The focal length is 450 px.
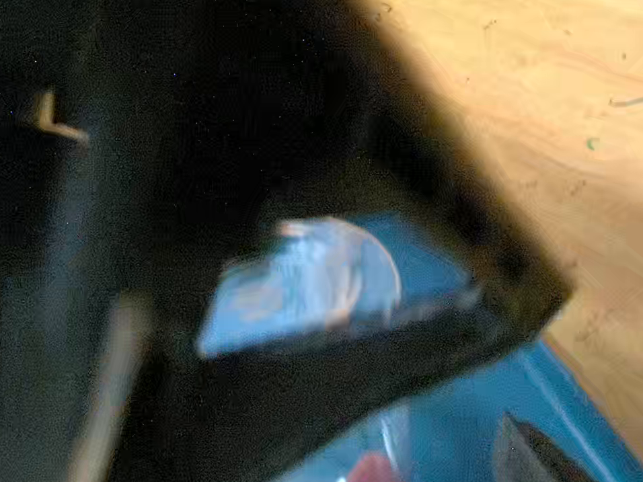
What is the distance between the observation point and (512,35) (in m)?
0.328

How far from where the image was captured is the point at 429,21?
1.158 feet

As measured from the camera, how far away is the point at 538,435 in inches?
3.72

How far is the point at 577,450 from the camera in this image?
7.38 inches

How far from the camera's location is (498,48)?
1.055ft

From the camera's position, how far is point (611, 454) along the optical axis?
18.5 centimetres

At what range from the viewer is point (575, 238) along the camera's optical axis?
0.237 m

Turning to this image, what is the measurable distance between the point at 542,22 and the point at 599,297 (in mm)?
208

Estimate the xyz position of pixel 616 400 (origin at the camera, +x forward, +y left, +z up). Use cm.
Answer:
(19.7, -11.7, -5.8)

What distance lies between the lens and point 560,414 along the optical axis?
19.4 centimetres

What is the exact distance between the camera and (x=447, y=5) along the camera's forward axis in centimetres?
35.9

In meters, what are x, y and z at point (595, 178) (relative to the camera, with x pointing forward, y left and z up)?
(0.254, -0.147, 0.033)

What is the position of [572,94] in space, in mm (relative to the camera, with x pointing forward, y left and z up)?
(289, -156, 87)
